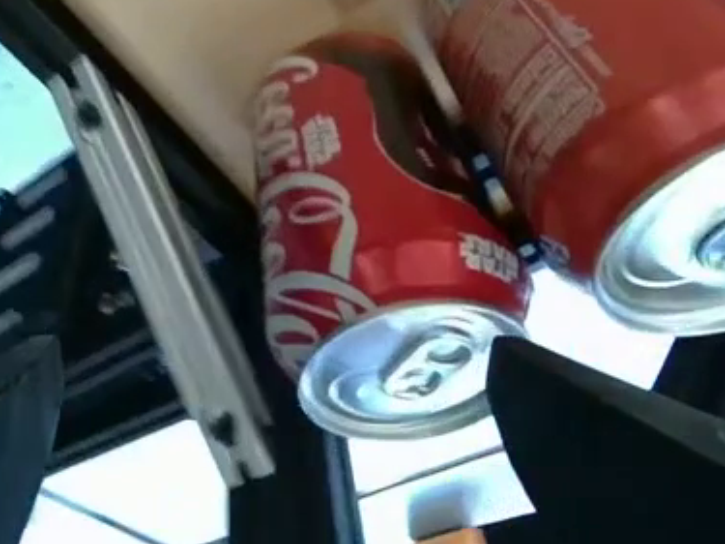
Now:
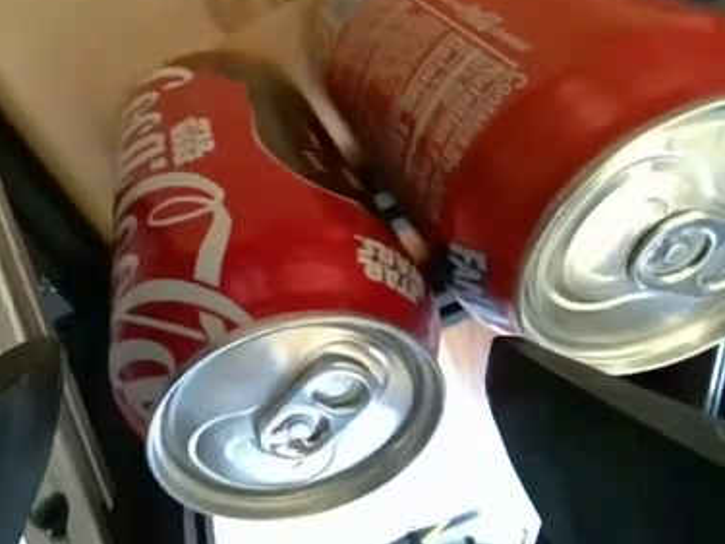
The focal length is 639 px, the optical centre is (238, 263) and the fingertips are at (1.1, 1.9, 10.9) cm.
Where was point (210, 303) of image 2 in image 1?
[343, 292]
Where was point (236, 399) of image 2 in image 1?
[365, 359]
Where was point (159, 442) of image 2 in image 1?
[307, 389]
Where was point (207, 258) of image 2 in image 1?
[339, 256]
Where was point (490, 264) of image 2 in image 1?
[572, 253]
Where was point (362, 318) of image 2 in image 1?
[463, 303]
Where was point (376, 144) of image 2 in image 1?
[481, 126]
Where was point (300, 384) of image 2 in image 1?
[415, 347]
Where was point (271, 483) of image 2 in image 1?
[396, 414]
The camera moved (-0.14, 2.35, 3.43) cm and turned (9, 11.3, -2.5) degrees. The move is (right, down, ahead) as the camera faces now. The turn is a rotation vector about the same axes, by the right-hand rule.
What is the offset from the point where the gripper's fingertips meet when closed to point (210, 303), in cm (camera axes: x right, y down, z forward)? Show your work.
Match in image 1: (343, 292)
Lens distortion: small
Without the rotation = (343, 292) rotated by (-9, -11.3, 2.5) degrees = (213, 395)
Parallax in y = 395 - 303 = 92 px
Pixels from centre = 395 - 263 = 132 px
Depth = (focal length * move down - pixels from centre * move ahead) / parallax = (639 * 2.35 - 132 * 3.43) / 92 = (1501.65 - 452.76) / 92 = 1048.89 / 92 = 11.4 cm
Right of the camera = (x - centre x) * depth / focal length = (210 - 238) * 11.4 / 639 = -0.5 cm
Down from the camera = (y - centre y) * depth / focal length = (303 - 263) * 11.4 / 639 = 0.7 cm
Offset = (right, down, depth) - fingertips = (-0.5, 0.7, 11.4) - (1.1, 1.9, 10.9) = (-1.6, -1.2, 0.5) cm
Between the fingers? maybe
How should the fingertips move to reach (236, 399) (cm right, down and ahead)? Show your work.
Match in image 1: (365, 359)
Lens distortion: small
Without the rotation = (365, 359) rotated by (-9, -11.3, 2.5) degrees = (233, 465)
Parallax in y = 465 - 399 = 66 px
Pixels from centre = 465 - 263 = 202 px
Depth = (focal length * move down - pixels from centre * move ahead) / parallax = (639 * 2.35 - 202 * 3.43) / 66 = (1501.65 - 692.86) / 66 = 808.79 / 66 = 12.3 cm
Right of the camera = (x - centre x) * depth / focal length = (236 - 238) * 12.3 / 639 = 0.0 cm
Down from the camera = (y - centre y) * depth / focal length = (399 - 263) * 12.3 / 639 = 2.6 cm
Offset = (right, down, depth) - fingertips = (0.0, 2.6, 12.3) - (1.1, 1.9, 10.9) = (-1.1, 0.7, 1.4) cm
Between the fingers? maybe
